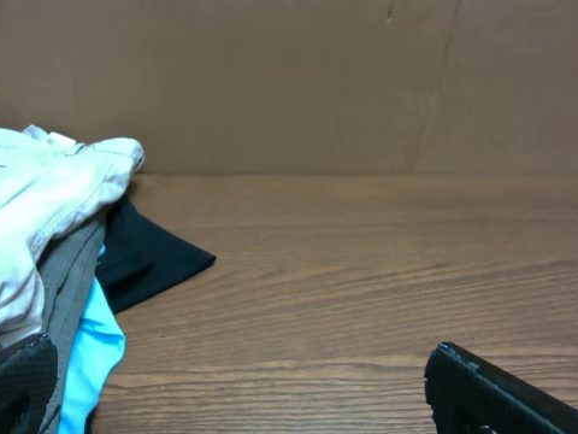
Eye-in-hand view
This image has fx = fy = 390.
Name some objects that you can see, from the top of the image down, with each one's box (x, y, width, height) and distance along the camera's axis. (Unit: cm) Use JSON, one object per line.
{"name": "black cloth", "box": [95, 199, 121, 114], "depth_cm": 39.3}
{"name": "gray cloth", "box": [37, 212, 68, 222], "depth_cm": 31.4}
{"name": "bright blue cloth", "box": [58, 278, 67, 156], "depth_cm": 30.3}

